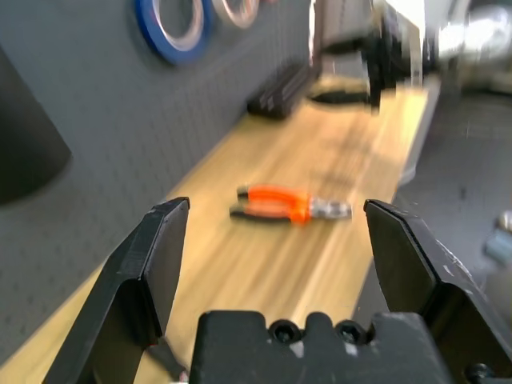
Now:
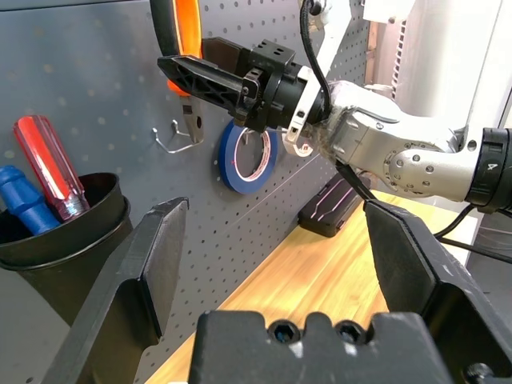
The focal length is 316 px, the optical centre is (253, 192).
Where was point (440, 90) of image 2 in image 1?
out of view
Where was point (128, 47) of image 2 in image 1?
out of view
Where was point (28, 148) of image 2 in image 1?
out of view
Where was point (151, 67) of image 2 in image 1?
out of view
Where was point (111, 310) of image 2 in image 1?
on the gripper
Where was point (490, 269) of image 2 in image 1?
[433, 164]
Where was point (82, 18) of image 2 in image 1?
out of view
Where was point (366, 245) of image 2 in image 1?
[316, 125]
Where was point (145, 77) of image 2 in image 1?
out of view
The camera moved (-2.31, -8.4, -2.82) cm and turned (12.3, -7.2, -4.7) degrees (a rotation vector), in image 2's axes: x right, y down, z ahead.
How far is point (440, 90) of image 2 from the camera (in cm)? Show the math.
Match in image 1: out of view, so can't triangulate
Depth ≈ 79.8 cm
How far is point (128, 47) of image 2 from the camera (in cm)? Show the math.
Match in image 1: out of view, so can't triangulate
Depth ≈ 27.8 cm
